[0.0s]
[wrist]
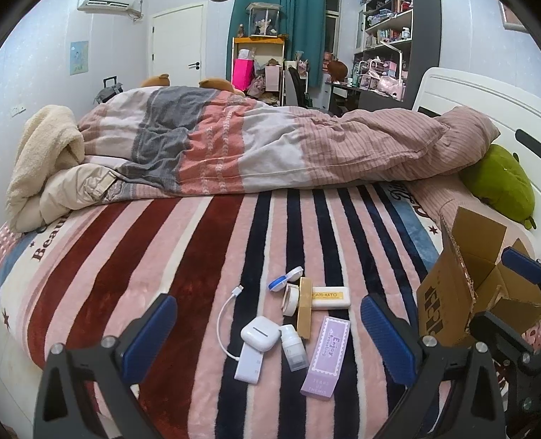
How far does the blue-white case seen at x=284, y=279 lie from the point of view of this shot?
11.7 inches.
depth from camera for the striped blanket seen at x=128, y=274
11.7 inches.
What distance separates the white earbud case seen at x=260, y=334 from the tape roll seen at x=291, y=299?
2.4 inches.
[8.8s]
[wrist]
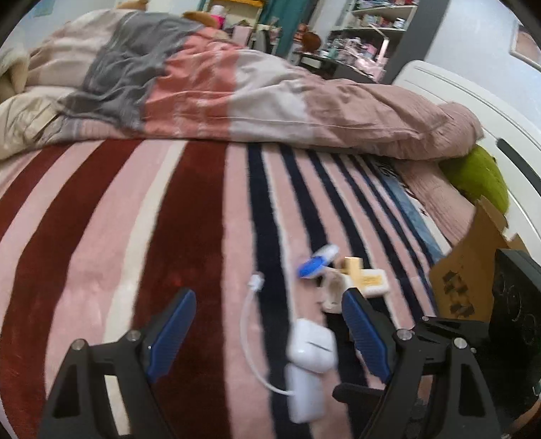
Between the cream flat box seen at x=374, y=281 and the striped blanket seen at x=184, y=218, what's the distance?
8.9 inches.
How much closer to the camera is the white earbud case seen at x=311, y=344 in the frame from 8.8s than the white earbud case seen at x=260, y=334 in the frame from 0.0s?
3.4 inches.
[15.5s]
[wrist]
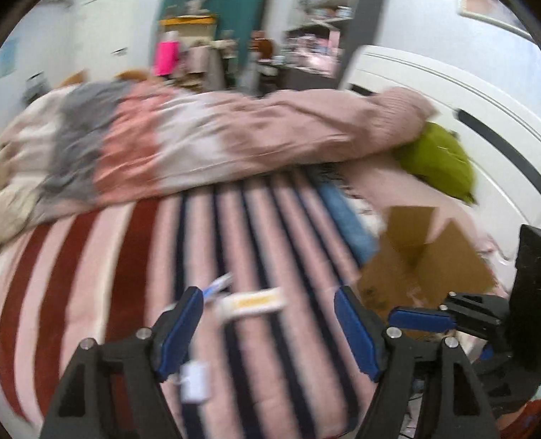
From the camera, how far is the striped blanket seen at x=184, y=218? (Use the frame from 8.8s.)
8.6 inches.
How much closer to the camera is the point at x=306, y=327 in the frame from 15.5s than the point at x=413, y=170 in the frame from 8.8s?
10.0 inches.
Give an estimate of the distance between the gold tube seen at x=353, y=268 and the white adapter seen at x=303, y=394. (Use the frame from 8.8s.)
5.0 inches.
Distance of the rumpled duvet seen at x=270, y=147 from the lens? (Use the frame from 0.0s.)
19.8 inches.
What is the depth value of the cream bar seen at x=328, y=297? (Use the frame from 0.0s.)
11.4 inches.
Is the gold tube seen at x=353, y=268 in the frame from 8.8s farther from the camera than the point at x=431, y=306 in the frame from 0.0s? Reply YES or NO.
NO.
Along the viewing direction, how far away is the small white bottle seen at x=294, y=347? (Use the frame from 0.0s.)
8.7 inches.
